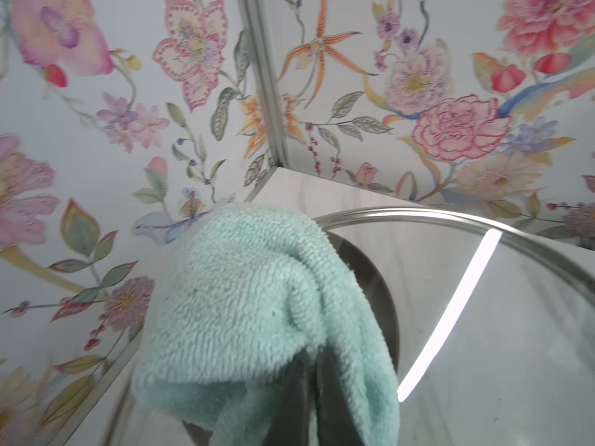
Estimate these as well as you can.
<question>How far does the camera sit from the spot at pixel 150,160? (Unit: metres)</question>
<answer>Estimated at 0.431 meters.</answer>
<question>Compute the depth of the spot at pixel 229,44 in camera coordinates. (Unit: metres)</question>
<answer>Around 0.489 meters.</answer>
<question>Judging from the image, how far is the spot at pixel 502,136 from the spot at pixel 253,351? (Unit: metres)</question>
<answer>Straight line: 0.559 meters.</answer>
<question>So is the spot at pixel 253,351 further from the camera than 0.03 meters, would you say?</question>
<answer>Yes.</answer>
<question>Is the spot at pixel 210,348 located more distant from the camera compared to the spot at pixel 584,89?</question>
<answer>No.</answer>
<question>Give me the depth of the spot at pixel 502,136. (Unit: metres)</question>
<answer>About 0.433 meters.</answer>
